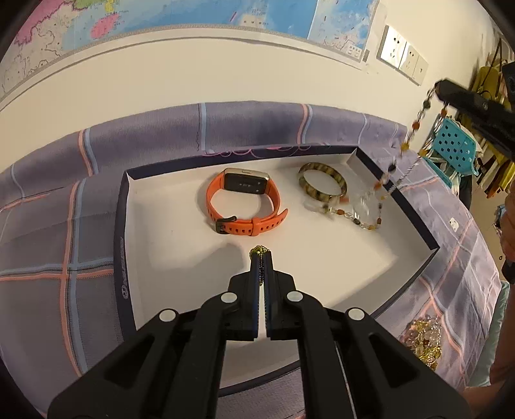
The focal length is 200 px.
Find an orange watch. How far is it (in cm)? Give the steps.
Location: (244, 180)
Opposite edges: (209, 216), (276, 187)
Apparent size = sqrt((276 - 209)^2 + (216 - 187)^2) = 73 px
True size: about 6.6 cm
Distance from the camera = focal length * true size / apparent size = 200 * 6.6 / 73 = 18.1 cm
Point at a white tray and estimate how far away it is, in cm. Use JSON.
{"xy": [179, 264], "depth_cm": 13.8}
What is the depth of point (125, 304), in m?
0.089
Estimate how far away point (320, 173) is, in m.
0.240
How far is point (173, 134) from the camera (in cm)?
22.6
